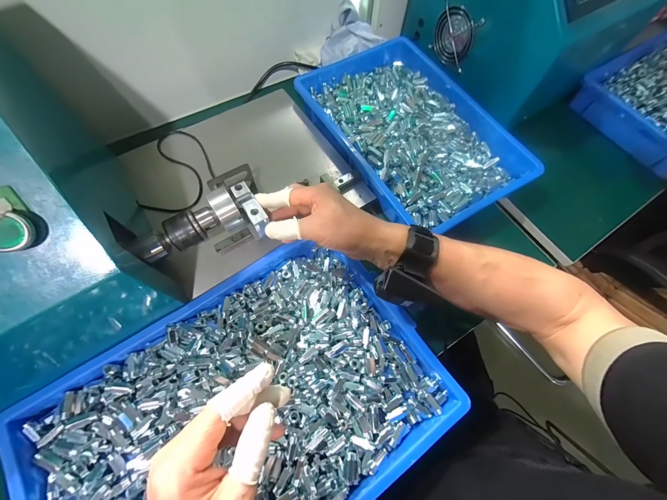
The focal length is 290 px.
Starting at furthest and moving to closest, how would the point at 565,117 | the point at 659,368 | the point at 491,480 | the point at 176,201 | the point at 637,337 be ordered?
the point at 565,117
the point at 176,201
the point at 491,480
the point at 637,337
the point at 659,368

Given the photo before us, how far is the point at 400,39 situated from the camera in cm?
53.3

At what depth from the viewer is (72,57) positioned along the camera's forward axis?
383 mm

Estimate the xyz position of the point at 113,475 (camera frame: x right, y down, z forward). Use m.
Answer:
(-0.236, 0.242, 0.307)

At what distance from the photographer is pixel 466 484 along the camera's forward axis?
0.967ft

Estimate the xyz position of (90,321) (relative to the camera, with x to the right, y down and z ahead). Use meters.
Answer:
(-0.307, 0.090, 0.361)

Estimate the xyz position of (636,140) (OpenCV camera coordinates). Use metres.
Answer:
(0.533, -0.193, 0.504)

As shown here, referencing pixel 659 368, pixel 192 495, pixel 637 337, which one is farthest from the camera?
pixel 637 337

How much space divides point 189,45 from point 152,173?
23.8cm

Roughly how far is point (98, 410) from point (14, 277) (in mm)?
194

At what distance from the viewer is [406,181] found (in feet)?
1.515

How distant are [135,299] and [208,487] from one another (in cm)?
27.3

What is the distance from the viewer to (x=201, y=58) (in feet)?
1.666

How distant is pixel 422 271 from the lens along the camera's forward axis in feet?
1.034

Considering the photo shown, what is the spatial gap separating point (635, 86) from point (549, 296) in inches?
22.90

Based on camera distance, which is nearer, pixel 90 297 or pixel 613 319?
pixel 613 319

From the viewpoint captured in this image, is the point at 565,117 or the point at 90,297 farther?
the point at 565,117

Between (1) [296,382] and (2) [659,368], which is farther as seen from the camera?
(1) [296,382]

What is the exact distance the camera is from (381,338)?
357mm

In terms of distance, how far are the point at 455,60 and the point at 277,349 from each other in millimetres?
569

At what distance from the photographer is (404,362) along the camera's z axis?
358 millimetres

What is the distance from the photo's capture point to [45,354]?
331 mm

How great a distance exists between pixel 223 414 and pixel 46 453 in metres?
0.250
